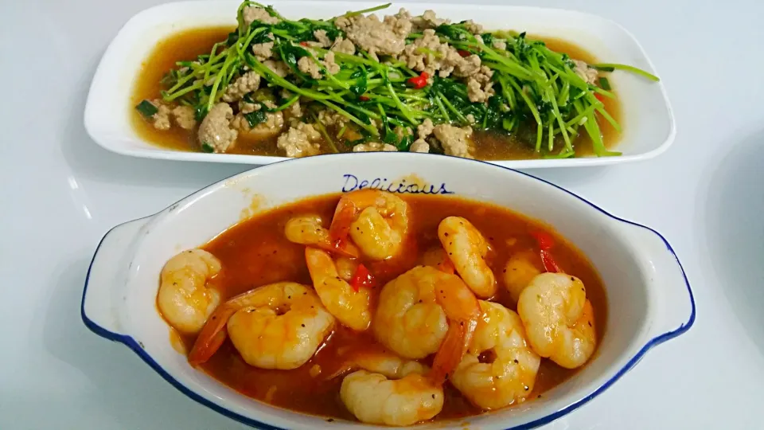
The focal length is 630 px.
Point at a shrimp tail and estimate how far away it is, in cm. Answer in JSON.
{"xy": [217, 328], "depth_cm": 23.4}
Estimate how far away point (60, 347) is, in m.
0.270
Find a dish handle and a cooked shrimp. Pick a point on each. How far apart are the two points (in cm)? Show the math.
Dish handle: pixel (108, 279), depth ≈ 22.1 cm
Cooked shrimp: pixel (268, 326), depth ≈ 22.6 cm
Gap in the image plane ≈ 5.8 cm
Depth gap = 22.6 - 22.1 = 0.5 cm
Total distance = √(gap in the image plane² + depth gap²) = √(5.8² + 0.5²) = 5.8 cm
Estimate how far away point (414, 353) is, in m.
0.228
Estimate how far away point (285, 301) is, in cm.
24.1
